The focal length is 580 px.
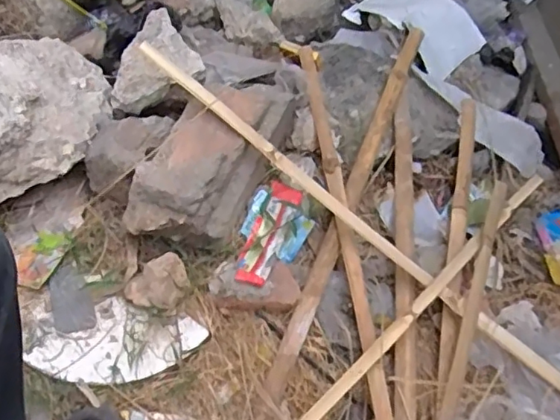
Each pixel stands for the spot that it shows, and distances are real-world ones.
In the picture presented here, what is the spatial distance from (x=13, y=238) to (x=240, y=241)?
0.369m

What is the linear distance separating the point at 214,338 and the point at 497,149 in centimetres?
65.4

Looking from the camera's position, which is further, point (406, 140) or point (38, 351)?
point (406, 140)

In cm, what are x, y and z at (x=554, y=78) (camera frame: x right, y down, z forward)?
(55.8, -27.4, 127.0)

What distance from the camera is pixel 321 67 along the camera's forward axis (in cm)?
116.0

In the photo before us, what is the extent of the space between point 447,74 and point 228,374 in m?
0.785

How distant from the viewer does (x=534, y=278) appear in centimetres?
105.2

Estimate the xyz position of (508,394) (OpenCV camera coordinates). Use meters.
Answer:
(0.303, 0.247, 0.854)

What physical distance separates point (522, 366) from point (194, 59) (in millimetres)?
695

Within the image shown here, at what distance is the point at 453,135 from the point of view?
114.5 centimetres

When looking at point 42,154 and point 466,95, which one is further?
point 466,95

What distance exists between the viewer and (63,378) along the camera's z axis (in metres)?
0.795

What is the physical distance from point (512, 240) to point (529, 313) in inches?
5.63

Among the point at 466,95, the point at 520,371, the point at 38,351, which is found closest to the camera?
the point at 38,351

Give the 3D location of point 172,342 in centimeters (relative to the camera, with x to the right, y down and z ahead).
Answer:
(-16.0, 19.5, 85.4)

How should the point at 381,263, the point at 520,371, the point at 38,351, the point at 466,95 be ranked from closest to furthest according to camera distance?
the point at 38,351 < the point at 520,371 < the point at 381,263 < the point at 466,95

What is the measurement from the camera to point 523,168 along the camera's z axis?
1147 mm

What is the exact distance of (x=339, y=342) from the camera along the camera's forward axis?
2.919 ft

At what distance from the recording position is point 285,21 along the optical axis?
48.32 inches

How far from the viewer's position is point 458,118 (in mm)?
1171

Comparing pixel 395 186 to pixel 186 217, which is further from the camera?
pixel 395 186

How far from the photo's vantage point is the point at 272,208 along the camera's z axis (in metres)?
1.000

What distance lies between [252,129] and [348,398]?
16.29 inches
